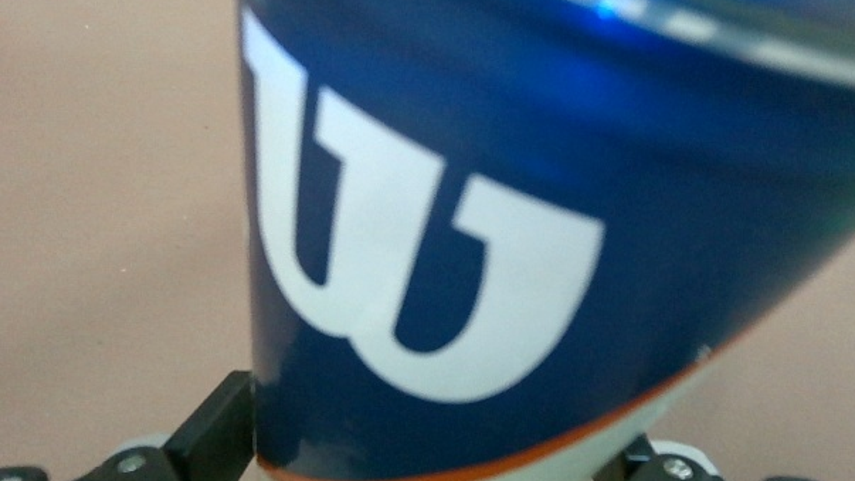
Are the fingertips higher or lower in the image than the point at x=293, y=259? lower
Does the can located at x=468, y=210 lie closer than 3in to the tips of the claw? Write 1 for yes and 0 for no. 0
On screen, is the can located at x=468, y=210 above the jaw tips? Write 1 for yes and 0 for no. 1
